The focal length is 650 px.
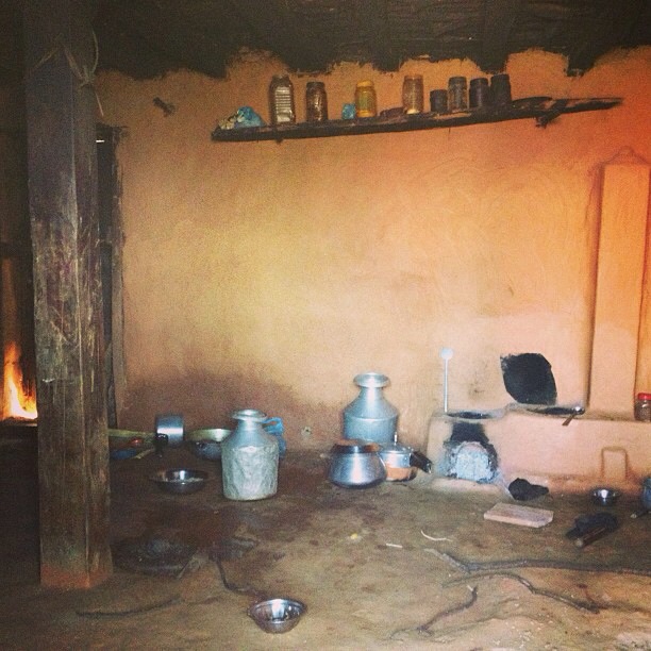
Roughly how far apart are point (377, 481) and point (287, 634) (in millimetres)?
2149

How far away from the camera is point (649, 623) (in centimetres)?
314

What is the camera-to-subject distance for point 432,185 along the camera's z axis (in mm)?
5734

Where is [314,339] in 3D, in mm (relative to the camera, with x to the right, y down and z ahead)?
(-105, 135, 6133)

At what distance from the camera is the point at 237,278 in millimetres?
6258

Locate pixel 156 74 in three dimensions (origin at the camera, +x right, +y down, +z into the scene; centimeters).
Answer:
(-161, -239, 620)

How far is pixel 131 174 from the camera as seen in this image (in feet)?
20.8

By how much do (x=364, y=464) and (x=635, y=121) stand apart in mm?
3503

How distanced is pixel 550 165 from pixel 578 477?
256cm

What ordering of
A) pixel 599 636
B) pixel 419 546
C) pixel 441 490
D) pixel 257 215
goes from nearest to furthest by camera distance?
pixel 599 636 → pixel 419 546 → pixel 441 490 → pixel 257 215

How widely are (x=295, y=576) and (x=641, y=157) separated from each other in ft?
13.7

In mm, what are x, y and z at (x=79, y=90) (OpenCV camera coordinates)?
(-1226, -1168, 3242)

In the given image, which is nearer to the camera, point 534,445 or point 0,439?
point 534,445

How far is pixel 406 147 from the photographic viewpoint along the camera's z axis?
5.77m

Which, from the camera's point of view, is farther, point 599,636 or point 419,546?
point 419,546

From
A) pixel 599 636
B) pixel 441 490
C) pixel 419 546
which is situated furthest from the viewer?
pixel 441 490

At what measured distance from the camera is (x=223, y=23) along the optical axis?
496 cm

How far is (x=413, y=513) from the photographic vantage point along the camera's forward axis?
4648 millimetres

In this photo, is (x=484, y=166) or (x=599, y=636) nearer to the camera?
(x=599, y=636)

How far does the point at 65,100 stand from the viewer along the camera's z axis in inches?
125

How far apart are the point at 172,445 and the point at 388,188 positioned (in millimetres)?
3118

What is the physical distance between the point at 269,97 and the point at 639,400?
4.12m

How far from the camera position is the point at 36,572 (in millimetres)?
3607
